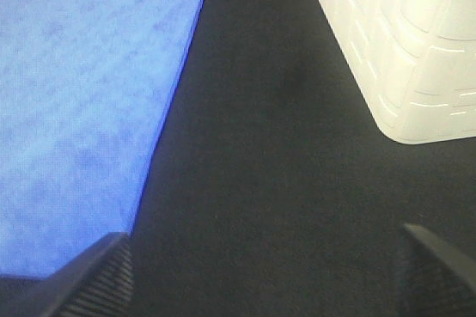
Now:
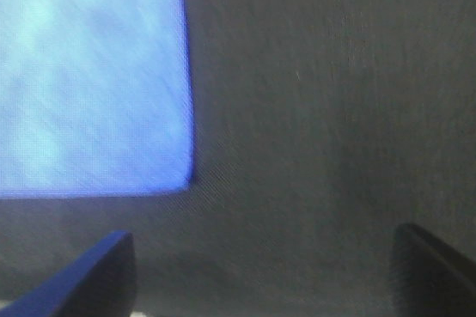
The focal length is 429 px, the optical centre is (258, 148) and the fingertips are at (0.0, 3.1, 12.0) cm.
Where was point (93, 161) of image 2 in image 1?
[36, 251]
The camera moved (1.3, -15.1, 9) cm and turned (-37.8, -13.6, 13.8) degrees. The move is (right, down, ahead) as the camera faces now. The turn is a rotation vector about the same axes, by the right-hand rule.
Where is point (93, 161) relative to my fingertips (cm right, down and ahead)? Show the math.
Same point in image 1: (36, 251)
Lens distortion: small
With the camera's turn undone = (36, 251) rotated by (37.8, 13.6, -13.8) degrees = (145, -3)
Disparity in y = -3 − 161 = -164 px
Pixels from centre = -3 − 148 = -151 px
Depth = (focal length × move down − pixels from centre × move ahead) / disparity = (429 × (-15.1) − (-151) × 9) / (-164) = (-6477.9 − (-1359)) / (-164) = -5118.9 / (-164) = 31.2 cm
Right of the camera = (x − centre x) × depth / focal length = (93 − 258) × 31.2 / 429 = -12.0 cm
Down from the camera = (y − centre y) × depth / focal length = (161 − 148) × 31.2 / 429 = 0.9 cm
From the fingertips = (right, down, depth) − fingertips = (-12.0, 0.9, 31.2) − (0.0, 3.1, 12.0) = (-12.0, -2.2, 19.2) cm
If I closed now, would that point be between the fingertips? no
